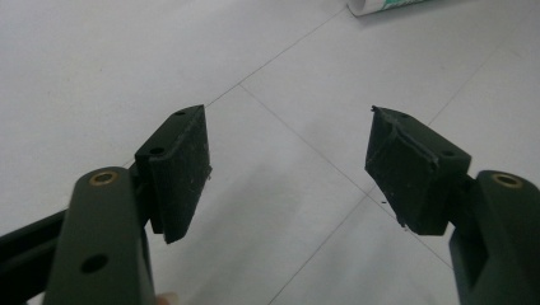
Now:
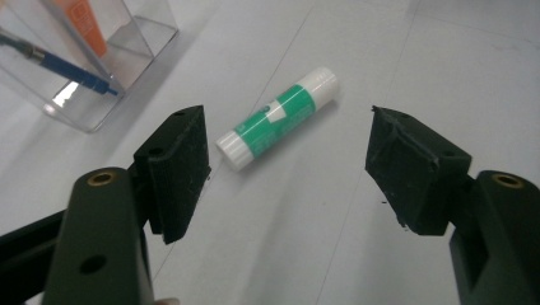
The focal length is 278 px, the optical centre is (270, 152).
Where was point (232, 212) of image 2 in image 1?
[344, 47]
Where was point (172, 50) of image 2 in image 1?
out of view
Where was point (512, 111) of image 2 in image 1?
out of view
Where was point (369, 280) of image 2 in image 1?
[476, 141]
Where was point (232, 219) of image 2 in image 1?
[343, 52]
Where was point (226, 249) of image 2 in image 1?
[331, 72]
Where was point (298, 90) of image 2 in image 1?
out of view
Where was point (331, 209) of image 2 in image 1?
[448, 74]
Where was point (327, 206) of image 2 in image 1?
[445, 71]
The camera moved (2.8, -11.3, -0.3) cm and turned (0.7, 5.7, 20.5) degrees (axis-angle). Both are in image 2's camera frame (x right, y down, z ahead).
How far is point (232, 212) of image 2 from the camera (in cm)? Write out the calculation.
Same point in image 1: (344, 47)
Lens distortion: small
With the camera's turn undone = (344, 47) rotated by (-0.7, -5.7, -20.5) degrees = (276, 38)
Shift in y = 38 − 212 = -174 px
Pixels from centre = 38 − 152 = -114 px
Depth = (focal length × move down − pixels from centre × move ahead) ÷ shift = (278 × (-11.3) − (-114) × (-0.3)) ÷ (-174) = (-3141.4 − 34.2) ÷ (-174) = -3175.6 ÷ (-174) = 18.3 cm
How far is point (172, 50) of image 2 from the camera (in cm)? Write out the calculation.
Same point in image 1: out of view, so can't triangulate
Depth ≈ 24.9 cm
